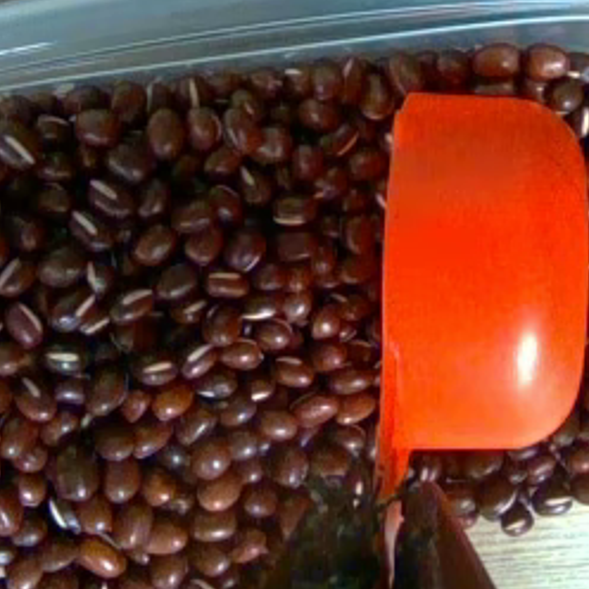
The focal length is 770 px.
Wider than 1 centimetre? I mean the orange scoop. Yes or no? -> Yes.
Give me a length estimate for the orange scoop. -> About 5 centimetres.
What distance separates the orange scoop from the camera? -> About 11 centimetres.
